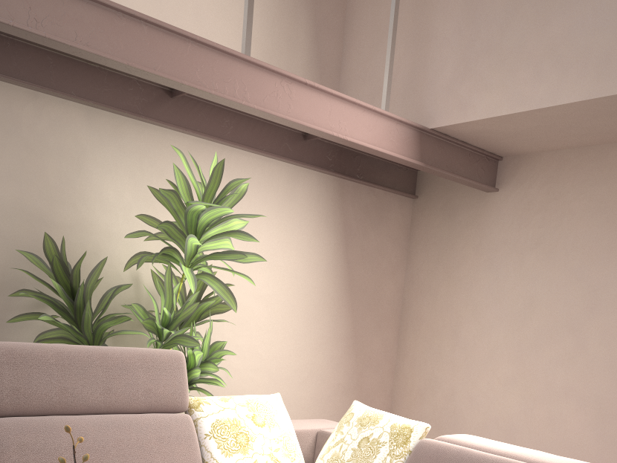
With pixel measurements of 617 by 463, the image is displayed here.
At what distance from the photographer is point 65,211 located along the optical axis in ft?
11.5

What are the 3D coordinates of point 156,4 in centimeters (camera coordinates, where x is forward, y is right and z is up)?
(398, -76, 110)

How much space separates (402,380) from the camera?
4.79m

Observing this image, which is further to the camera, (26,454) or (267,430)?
(267,430)

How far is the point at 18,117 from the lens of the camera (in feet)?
11.2

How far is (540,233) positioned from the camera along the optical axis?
13.5 feet

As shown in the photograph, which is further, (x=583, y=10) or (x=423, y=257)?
(x=423, y=257)

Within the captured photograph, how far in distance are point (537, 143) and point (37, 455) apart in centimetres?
313

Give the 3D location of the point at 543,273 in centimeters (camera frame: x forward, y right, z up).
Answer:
(405, 140, -23)

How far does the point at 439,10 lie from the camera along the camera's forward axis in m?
4.13

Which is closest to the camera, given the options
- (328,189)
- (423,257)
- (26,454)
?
(26,454)

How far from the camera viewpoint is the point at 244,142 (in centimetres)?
414

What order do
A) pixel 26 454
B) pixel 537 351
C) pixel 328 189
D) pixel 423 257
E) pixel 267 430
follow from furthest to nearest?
pixel 423 257, pixel 328 189, pixel 537 351, pixel 267 430, pixel 26 454

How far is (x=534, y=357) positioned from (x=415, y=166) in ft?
4.35

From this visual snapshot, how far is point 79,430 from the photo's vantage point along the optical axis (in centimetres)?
243

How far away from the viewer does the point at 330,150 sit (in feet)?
14.9

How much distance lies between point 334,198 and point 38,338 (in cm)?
207

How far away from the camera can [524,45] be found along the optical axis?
143 inches

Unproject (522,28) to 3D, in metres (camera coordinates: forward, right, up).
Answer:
(3.66, 1.06, 0.96)

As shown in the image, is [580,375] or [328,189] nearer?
[580,375]

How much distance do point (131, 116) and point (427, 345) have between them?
7.67 ft

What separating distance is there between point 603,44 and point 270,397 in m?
2.17

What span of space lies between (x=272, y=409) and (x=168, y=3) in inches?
88.3
